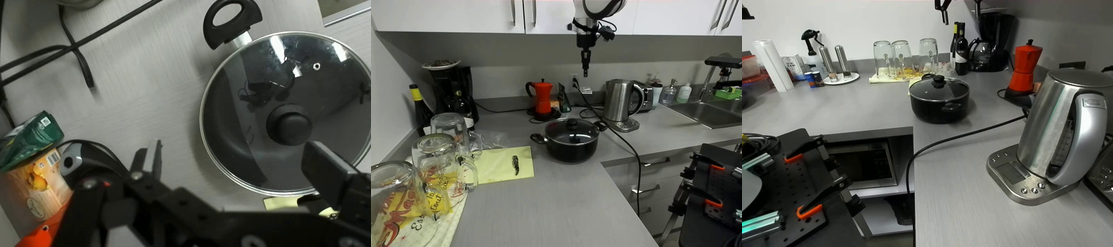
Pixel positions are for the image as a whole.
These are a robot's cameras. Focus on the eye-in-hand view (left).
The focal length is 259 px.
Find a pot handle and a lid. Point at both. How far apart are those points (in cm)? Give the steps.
Pot handle: pixel (252, 13), depth ≈ 35.6 cm
Lid: pixel (238, 134), depth ≈ 42.4 cm
Difference in the image plane ≈ 17.1 cm
Depth difference = 42.4 − 35.6 = 6.8 cm
Total distance = √(difference in the image plane² + depth difference²) = √(17.1² + 6.8²) = 18.4 cm
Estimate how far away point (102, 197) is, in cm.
10.1
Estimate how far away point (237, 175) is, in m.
0.443
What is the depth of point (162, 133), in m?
0.552
